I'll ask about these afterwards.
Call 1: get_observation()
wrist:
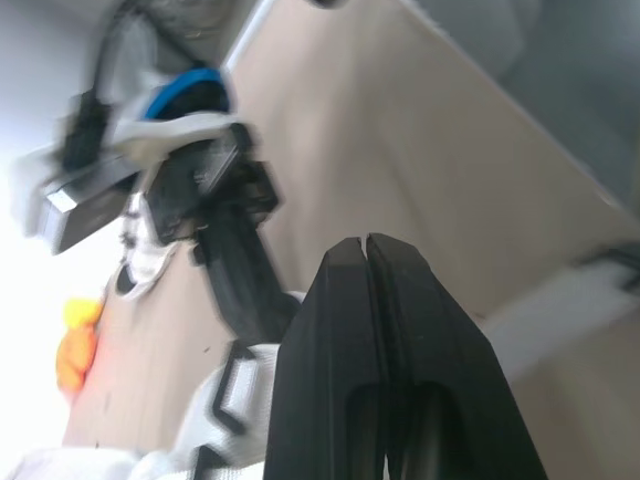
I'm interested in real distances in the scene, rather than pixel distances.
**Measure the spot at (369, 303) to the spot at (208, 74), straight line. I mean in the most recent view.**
19.2 centimeters.

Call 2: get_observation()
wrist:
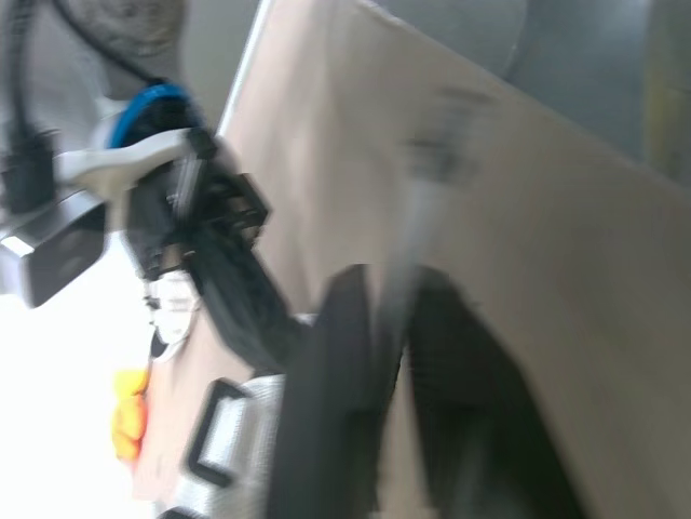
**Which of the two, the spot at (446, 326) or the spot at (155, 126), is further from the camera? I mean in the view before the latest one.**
The spot at (155, 126).

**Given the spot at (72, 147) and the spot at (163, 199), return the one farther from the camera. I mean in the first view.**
The spot at (163, 199).

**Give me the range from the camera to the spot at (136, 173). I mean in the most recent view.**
18.1 centimeters.

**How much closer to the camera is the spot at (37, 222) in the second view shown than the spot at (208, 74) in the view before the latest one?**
7.3 centimeters.

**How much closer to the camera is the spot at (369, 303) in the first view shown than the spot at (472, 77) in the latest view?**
6.4 centimeters.

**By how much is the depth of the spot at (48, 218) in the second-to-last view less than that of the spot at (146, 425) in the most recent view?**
52.0 centimeters.

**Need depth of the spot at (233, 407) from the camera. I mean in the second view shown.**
13.7 centimeters.

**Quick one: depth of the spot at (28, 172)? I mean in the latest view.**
14.0 centimeters.

